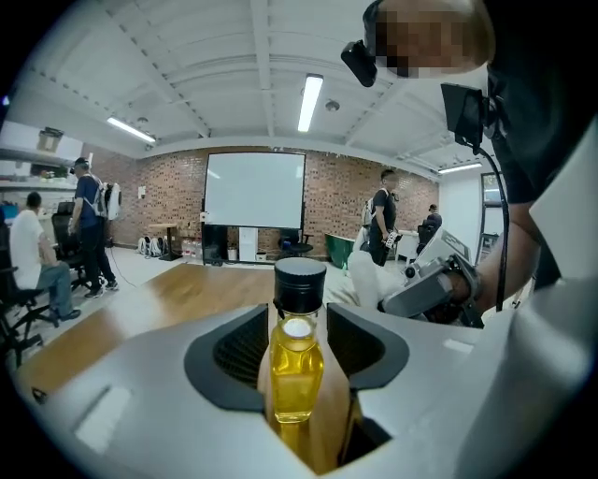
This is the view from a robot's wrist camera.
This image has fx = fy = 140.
Which of the two, the point at 246,169 or the point at 181,208, is further from the camera? Format: JSON

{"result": "point at 181,208"}

Is the gap between the camera and the point at 417,272 smaller than 1 ft? Format: JSON

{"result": true}

How far is the point at 196,219 from where the picture was taken? (Unit: feet) Format: JSON

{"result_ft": 8.6}

